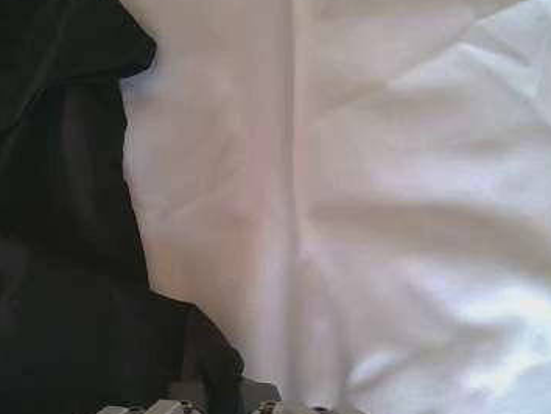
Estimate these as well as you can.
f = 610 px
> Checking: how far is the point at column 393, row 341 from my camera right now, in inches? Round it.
~10 inches
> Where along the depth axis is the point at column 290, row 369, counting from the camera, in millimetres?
~253 millimetres
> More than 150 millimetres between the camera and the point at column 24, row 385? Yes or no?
Yes
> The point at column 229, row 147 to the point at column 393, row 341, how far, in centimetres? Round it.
~13 centimetres
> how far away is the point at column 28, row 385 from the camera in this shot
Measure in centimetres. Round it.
~27 centimetres
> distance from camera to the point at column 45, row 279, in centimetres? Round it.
~29 centimetres
